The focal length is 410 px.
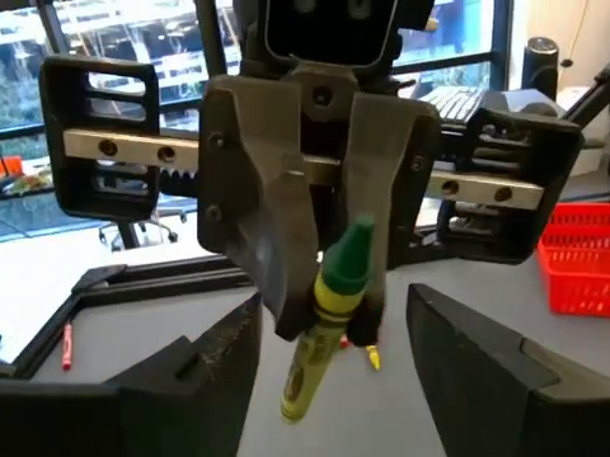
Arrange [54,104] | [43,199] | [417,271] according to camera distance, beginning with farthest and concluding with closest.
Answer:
[43,199] → [417,271] → [54,104]

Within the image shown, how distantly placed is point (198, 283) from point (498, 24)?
3067 millimetres

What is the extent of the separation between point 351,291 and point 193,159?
92 mm

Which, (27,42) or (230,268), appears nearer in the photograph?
(230,268)

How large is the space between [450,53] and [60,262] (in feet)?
10.255

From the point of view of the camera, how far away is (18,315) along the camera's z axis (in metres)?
2.188

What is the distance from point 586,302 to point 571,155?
0.318 metres

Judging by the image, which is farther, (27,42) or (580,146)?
(27,42)

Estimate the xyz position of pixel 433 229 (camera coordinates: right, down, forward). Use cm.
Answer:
(17.4, 0.1, 56.6)

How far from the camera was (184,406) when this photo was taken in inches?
2.07

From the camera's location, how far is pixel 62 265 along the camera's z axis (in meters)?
2.698

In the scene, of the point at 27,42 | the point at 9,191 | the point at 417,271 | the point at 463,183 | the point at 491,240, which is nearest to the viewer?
the point at 463,183

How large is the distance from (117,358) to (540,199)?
42.5 centimetres

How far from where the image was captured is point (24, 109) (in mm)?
2906

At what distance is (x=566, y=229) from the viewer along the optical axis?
0.497 m

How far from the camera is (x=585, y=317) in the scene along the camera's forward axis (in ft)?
1.321

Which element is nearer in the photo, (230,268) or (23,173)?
(230,268)

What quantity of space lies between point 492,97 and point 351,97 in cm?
102.6

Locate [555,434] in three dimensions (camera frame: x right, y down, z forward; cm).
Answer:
(3.2, 2.6, 5.3)

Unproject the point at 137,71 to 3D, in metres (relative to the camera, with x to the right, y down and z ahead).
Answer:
(-0.053, -0.050, 0.128)

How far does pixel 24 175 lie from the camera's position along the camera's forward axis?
1750 mm

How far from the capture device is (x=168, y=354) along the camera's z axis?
66 millimetres

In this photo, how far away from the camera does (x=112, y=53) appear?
2921mm
